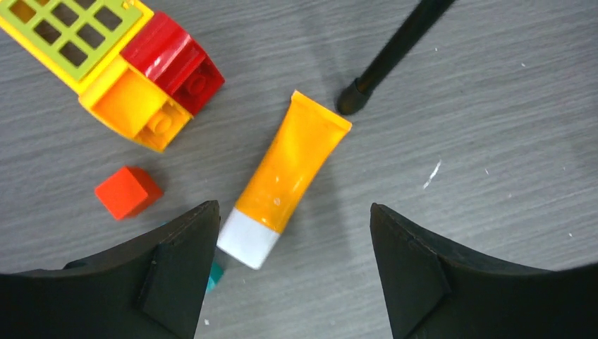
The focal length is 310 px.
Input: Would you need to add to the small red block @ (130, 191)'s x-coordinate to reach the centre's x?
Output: Yes
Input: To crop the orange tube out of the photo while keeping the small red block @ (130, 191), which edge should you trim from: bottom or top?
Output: Top
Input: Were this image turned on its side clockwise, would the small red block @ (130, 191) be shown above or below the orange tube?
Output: Above
